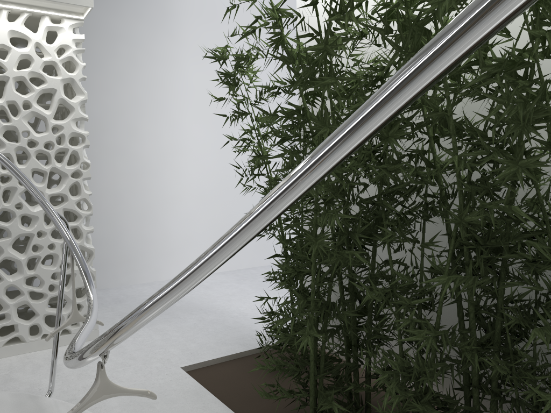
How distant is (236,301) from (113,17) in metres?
4.44

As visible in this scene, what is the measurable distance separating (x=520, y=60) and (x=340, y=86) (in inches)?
29.4

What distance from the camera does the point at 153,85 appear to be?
7.27 meters

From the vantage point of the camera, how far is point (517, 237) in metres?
2.32

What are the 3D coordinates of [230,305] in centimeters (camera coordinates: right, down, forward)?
(-56, 122, 591)

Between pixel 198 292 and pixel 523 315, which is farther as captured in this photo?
pixel 198 292

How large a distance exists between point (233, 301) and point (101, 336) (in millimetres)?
4564

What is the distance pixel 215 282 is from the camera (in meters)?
7.25

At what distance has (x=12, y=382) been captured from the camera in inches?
148

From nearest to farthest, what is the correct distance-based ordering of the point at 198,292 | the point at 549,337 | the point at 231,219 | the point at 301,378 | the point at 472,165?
the point at 549,337
the point at 472,165
the point at 301,378
the point at 198,292
the point at 231,219

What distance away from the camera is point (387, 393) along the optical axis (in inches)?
93.6

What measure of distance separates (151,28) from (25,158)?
10.6 feet

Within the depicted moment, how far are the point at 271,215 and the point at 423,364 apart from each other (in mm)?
1601

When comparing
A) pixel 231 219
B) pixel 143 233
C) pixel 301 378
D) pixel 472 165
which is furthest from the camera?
pixel 231 219

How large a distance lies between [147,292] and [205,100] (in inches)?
125

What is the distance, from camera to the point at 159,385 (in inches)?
143

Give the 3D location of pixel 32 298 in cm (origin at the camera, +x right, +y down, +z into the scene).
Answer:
(-247, 93, 486)

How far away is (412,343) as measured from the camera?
2.63m

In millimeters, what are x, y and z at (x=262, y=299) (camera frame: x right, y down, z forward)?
(-102, 747, 3843)

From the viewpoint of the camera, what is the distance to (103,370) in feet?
5.31

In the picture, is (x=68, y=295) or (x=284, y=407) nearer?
(x=284, y=407)

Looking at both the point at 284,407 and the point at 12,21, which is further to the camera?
the point at 12,21

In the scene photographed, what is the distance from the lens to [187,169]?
25.0 ft
